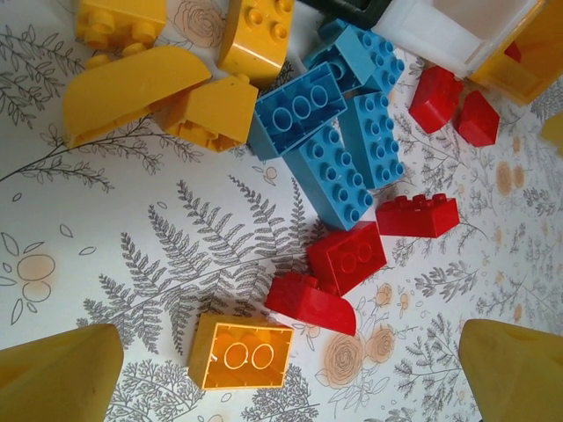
In end-effector coordinates, the vertical delta from the gripper's pointing axis to the orange-yellow brick at pixel x=108, y=24 is 0.080 metres up.
For the arm to point straight at the orange-yellow lego at pixel x=239, y=352, its up/down shift in the gripper's own frame is 0.068 metres down.
The arm's lateral step to align the jaws with the orange-yellow brick at pixel x=108, y=24 is 0.071 metres left.
The along-axis distance from the fingertips to the orange-yellow brick at pixel x=108, y=24 works out to 0.083 metres.
